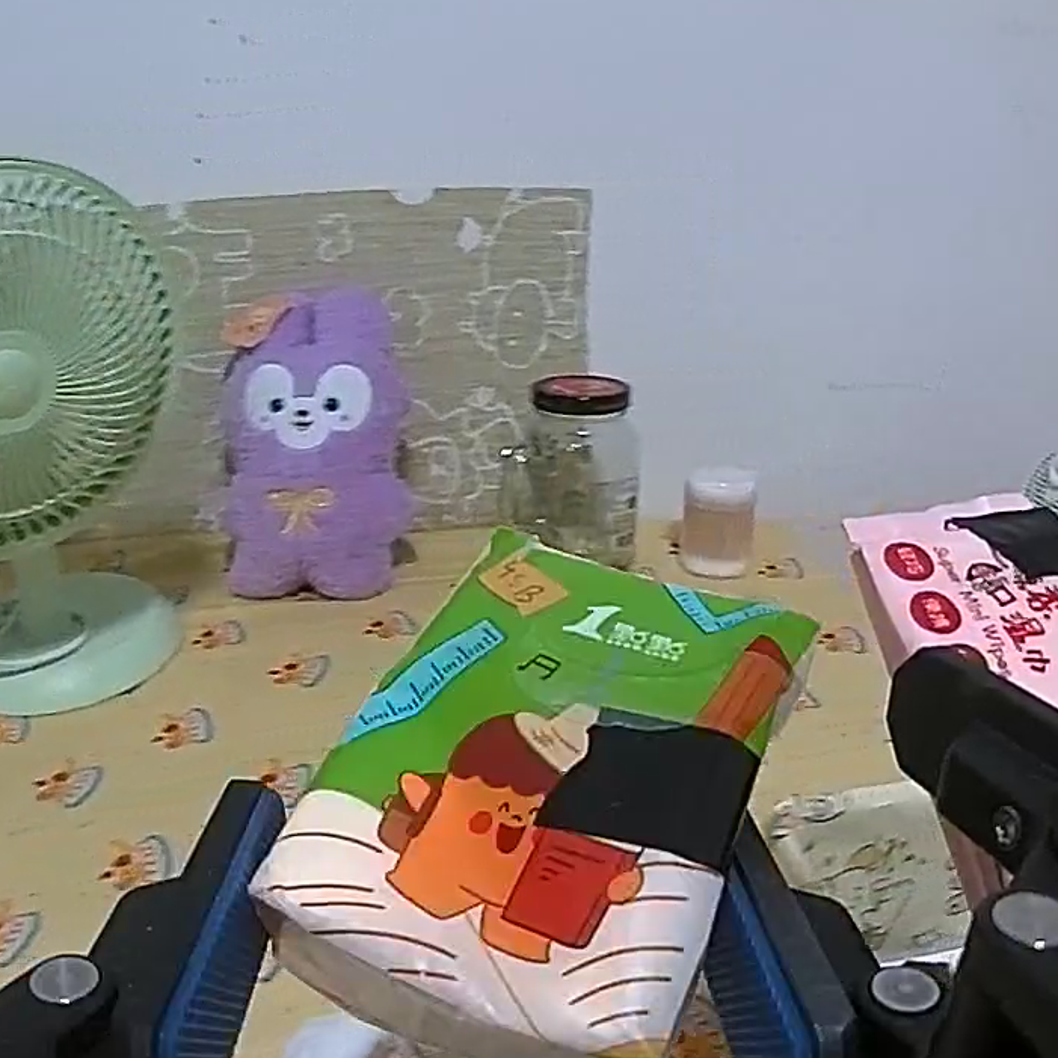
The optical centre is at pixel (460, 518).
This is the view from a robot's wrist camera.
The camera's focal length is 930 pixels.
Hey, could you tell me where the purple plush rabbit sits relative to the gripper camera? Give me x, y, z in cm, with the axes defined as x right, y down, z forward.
(-11.2, -12.4, 64.7)

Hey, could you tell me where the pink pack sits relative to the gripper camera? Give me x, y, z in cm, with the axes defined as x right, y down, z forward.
(7.3, 0.2, 13.4)

